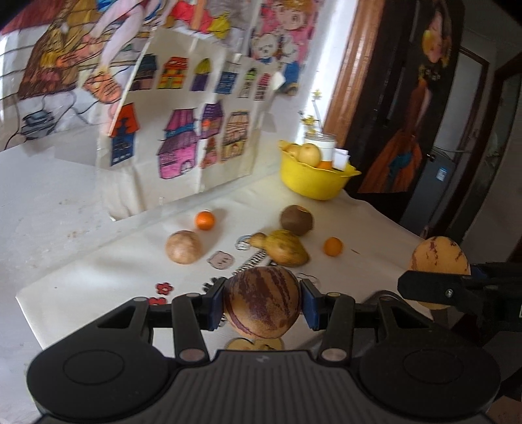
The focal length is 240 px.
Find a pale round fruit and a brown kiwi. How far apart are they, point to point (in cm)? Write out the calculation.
Pale round fruit: at (183, 247), depth ≈ 30.6 cm
Brown kiwi: at (297, 220), depth ≈ 43.2 cm
Difference across the image ≈ 17.0 cm
Depth difference = 43.2 - 30.6 = 12.6 cm
Distance = √(difference across the image² + depth difference²) = √(17.0² + 12.6²) = 21.2 cm
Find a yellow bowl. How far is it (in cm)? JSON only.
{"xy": [310, 183], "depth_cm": 55.1}
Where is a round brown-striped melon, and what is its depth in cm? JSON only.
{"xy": [261, 302], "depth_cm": 12.2}
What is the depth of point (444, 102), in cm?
100.7
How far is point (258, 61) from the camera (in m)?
0.376
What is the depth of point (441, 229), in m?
2.042
